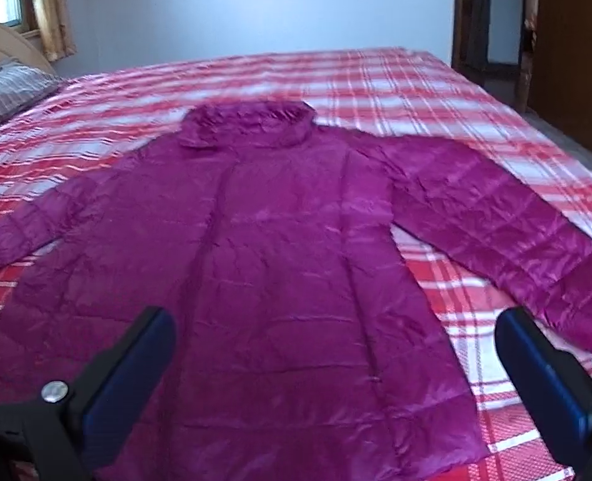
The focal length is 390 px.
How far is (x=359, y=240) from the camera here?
13.68 inches

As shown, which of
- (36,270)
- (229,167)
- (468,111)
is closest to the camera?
(36,270)

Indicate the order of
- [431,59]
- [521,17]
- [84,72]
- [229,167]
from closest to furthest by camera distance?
[229,167]
[431,59]
[84,72]
[521,17]

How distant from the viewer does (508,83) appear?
3125mm

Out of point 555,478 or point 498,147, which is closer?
point 555,478

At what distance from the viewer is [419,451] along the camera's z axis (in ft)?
0.629

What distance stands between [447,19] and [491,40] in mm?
1837

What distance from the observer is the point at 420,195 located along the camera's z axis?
38.9 cm

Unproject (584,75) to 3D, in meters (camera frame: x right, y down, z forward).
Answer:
(1.770, -0.978, 1.702)

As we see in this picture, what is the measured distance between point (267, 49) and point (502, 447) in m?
2.374

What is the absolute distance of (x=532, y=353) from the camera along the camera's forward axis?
3.32 inches

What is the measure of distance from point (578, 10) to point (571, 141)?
876 millimetres

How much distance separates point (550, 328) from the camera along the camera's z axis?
0.241 m

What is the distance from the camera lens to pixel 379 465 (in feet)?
0.632

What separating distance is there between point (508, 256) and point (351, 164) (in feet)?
0.643

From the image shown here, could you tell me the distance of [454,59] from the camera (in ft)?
6.995

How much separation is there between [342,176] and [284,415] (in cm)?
25.7

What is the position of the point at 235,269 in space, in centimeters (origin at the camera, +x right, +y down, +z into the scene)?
(-5.2, 2.6, 32.8)

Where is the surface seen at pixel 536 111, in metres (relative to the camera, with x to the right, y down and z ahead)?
(1.825, -0.952, 2.381)

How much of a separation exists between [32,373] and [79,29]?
8.173ft

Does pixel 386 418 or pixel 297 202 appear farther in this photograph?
pixel 297 202

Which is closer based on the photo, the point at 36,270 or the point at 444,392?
the point at 444,392

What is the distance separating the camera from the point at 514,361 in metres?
0.095
